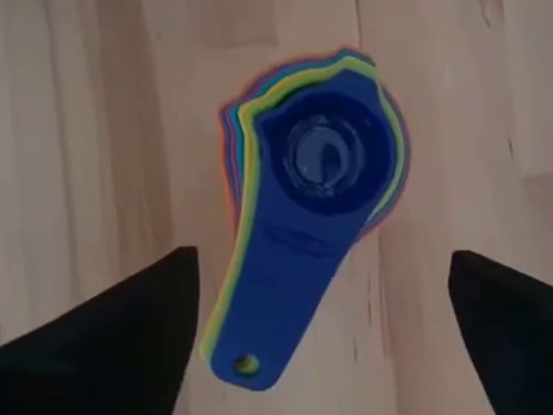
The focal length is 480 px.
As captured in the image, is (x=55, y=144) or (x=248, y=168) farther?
(x=55, y=144)

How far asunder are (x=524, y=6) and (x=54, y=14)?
0.265 m

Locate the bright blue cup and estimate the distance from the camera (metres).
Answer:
(318, 175), 0.196 metres

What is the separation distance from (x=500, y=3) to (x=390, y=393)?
23.6cm

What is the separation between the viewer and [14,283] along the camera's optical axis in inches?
9.42

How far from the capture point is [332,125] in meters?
0.197

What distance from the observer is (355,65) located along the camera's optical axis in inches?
7.52

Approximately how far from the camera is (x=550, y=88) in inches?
11.07

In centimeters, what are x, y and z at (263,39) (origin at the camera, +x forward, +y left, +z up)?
(25.7, 0.7, 9.1)

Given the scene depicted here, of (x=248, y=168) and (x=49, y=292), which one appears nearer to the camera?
(x=248, y=168)

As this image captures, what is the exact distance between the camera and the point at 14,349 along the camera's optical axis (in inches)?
2.47

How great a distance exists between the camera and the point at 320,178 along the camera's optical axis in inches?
7.73

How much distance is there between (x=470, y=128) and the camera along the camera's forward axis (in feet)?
0.898

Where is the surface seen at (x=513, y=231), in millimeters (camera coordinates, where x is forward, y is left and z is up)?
(277, -140, -14)

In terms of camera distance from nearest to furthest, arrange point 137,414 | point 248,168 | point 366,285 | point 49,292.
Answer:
point 137,414 < point 248,168 < point 49,292 < point 366,285

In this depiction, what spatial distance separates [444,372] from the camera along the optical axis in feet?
0.890

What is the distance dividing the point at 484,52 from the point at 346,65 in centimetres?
13.1

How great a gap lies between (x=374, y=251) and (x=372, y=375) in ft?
0.225
